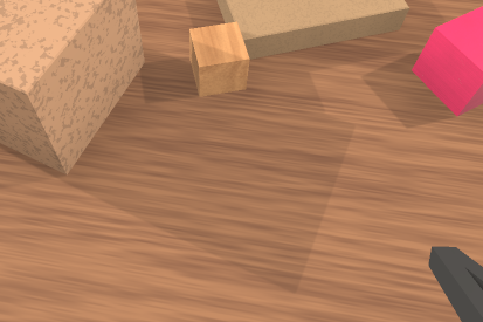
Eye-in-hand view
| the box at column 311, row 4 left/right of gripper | right |
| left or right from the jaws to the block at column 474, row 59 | right |
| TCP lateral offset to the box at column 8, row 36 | left: 8.5 centimeters |
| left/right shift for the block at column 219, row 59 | right: 1.5 centimeters |
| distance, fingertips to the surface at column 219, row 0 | 26.7 centimeters |
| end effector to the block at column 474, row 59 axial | 18.3 centimeters |
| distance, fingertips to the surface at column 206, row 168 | 18.0 centimeters |
